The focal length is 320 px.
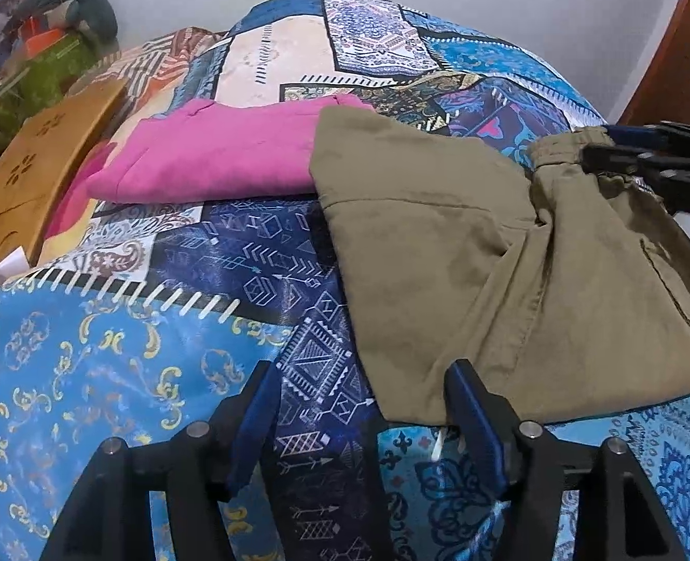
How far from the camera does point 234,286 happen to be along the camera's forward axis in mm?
154

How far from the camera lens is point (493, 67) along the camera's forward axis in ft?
1.195

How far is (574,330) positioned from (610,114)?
100.80 inches

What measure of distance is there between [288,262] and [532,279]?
12.4 cm

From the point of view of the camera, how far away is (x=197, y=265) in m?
0.149

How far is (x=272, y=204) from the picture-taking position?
0.220m

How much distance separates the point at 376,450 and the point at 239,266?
10.9 cm

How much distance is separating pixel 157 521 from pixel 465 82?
1.403 feet

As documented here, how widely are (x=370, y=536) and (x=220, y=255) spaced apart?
142mm

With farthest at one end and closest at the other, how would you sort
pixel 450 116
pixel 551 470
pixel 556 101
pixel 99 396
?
pixel 556 101
pixel 450 116
pixel 99 396
pixel 551 470

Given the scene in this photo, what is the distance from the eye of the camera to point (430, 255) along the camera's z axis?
0.126 meters

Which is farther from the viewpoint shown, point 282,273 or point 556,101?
point 556,101

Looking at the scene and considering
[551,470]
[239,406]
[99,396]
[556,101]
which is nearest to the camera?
[551,470]

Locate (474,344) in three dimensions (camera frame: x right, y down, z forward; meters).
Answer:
(0.049, 0.024, 0.111)

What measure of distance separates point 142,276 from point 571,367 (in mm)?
194

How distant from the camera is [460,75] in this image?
0.963 feet

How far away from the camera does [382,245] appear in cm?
12.7

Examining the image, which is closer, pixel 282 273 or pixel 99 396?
pixel 99 396

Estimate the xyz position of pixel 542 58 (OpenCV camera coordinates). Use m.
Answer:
(1.079, -1.258, 1.195)

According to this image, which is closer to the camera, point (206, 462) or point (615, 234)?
point (206, 462)

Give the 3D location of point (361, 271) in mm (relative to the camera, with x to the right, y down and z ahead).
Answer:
(6, -4, 125)

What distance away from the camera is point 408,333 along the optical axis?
11.8cm

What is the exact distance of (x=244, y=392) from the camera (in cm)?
9.4
